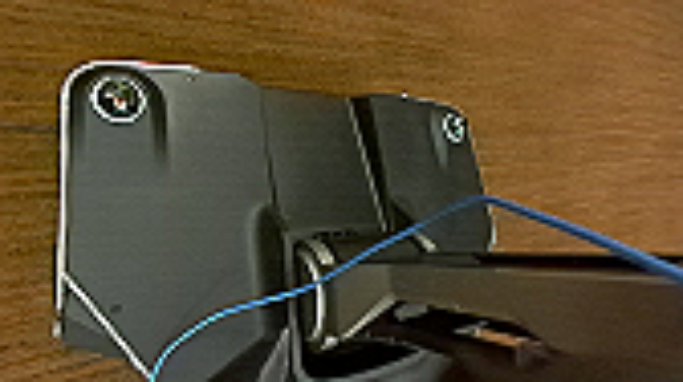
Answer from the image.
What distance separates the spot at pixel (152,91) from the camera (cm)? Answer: ~44.4cm
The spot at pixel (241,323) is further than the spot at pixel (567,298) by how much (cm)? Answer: ~22.2cm
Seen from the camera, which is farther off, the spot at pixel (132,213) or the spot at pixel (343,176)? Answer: the spot at pixel (343,176)
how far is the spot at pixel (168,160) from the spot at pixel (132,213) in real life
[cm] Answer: ~7.3cm
